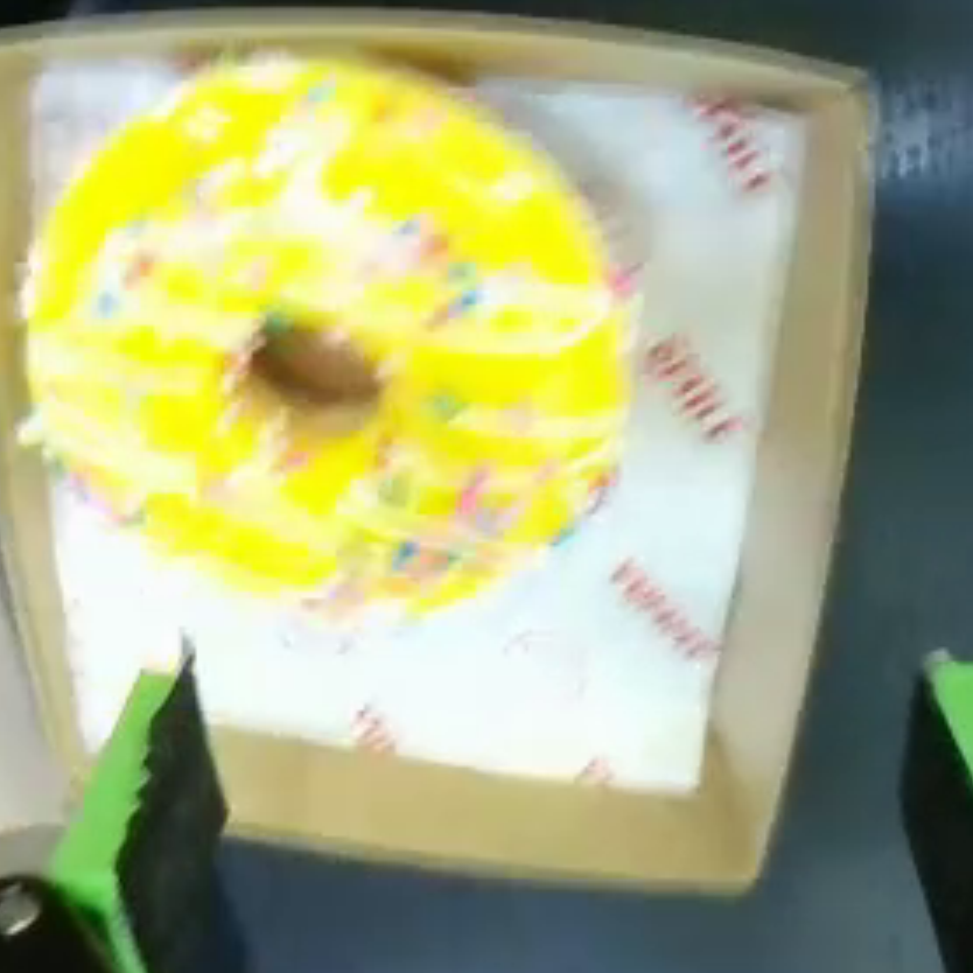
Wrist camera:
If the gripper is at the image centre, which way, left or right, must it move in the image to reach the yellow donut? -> Left
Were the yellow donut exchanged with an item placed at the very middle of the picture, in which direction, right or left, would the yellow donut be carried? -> Right
